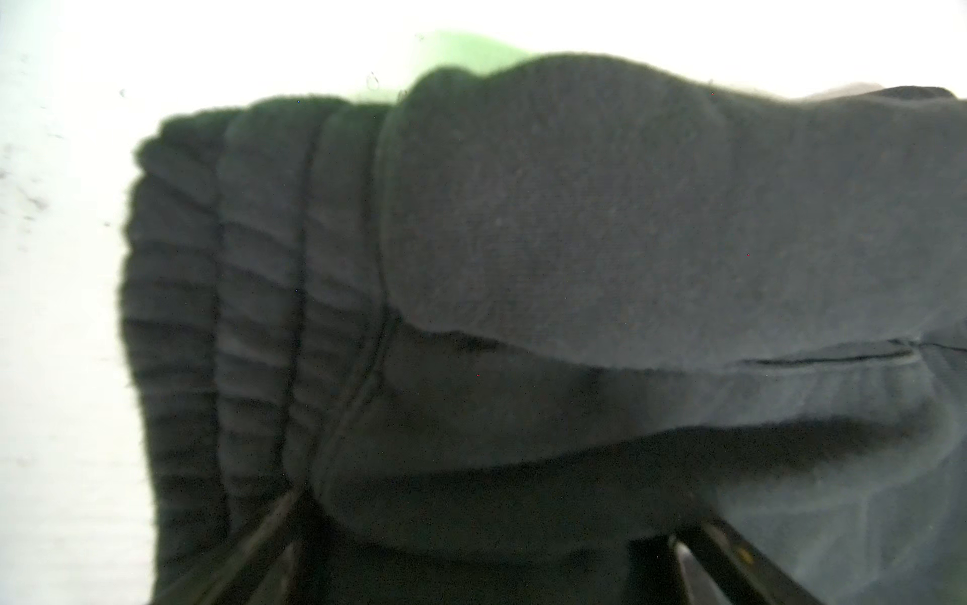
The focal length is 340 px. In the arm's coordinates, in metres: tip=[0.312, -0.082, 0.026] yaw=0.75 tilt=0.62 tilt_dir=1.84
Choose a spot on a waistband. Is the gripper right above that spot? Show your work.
Waistband: pixel (219, 293)
Spot straight below the gripper: (458, 463)
Offset right in the image ≈ -0.065 m
Offset up in the image ≈ 0.050 m
Image right, in the arm's axes = (cos(yaw), sin(yaw)) = (cos(0.75), sin(0.75)) = (0.732, 0.682)
Image up, in the arm's axes = (-sin(yaw), cos(yaw)) = (-0.682, 0.732)
Move = offset right · image right + offset up · image up = -0.065 · (0.732, 0.682) + 0.050 · (-0.682, 0.732) = (-0.082, -0.008) m
Target = tip + move = (0.312, -0.082) + (-0.082, -0.008) = (0.230, -0.090) m
Length of the move = √((-0.082)² + (-0.008)²) = 0.082 m
Lined up (within 0.02 m)? 0.082 ≥ 0.02, so no
